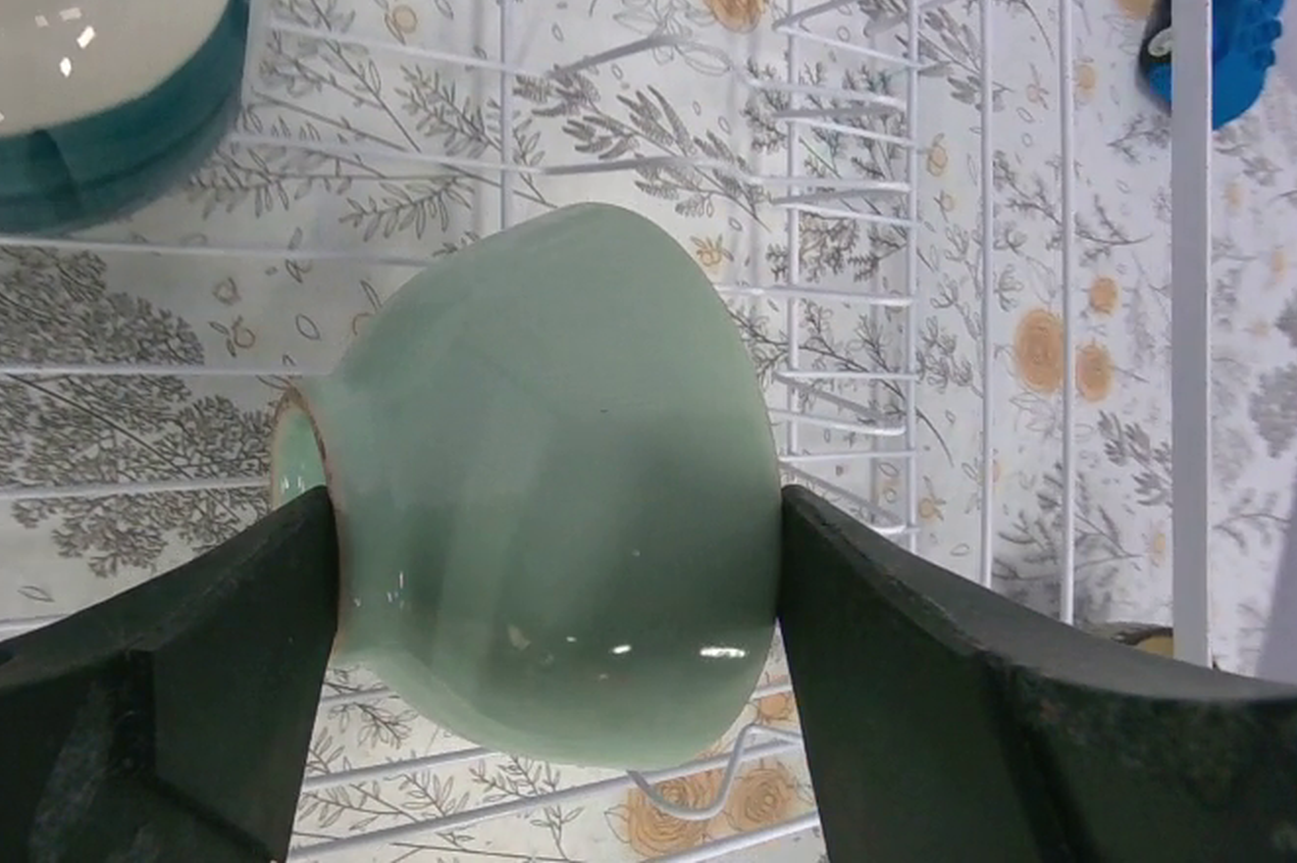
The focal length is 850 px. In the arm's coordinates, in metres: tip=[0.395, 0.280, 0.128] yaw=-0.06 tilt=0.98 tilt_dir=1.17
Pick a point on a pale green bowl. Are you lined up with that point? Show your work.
Pale green bowl: pixel (532, 436)
Spot straight below the gripper: (556, 506)
Error right in the picture ≈ -0.013 m
Error up in the picture ≈ 0.013 m
Picture right, in the arm's axes = (cos(yaw), sin(yaw)) = (cos(-0.06), sin(-0.06)) = (0.998, -0.060)
Picture up, in the arm's axes = (-sin(yaw), cos(yaw)) = (0.060, 0.998)
Move = error right × picture right + error up × picture up = -0.013 × (0.998, -0.060) + 0.013 × (0.060, 0.998) = (-0.012, 0.014) m
Target = tip + move = (0.395, 0.280) + (-0.012, 0.014) = (0.383, 0.294) m
Distance to move = √((-0.012)² + 0.014²) = 0.018 m
Lined up (within 0.02 m)? 0.018 < 0.02, so yes
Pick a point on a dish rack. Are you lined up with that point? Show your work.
Dish rack: pixel (805, 410)
Spot straight below the gripper: (556, 506)
Error right in the picture ≈ 0.167 m
Error up in the picture ≈ 0.019 m
Picture right, in the arm's axes = (cos(yaw), sin(yaw)) = (cos(-0.06), sin(-0.06)) = (0.998, -0.060)
Picture up, in the arm's axes = (-sin(yaw), cos(yaw)) = (0.060, 0.998)
Move = error right × picture right + error up × picture up = 0.167 × (0.998, -0.060) + 0.019 × (0.060, 0.998) = (0.168, 0.009) m
Target = tip + move = (0.395, 0.280) + (0.168, 0.009) = (0.563, 0.289) m
Distance to move = √(0.168² + 0.009²) = 0.168 m
Lined up (within 0.02 m)? 0.168 ≥ 0.02, so no
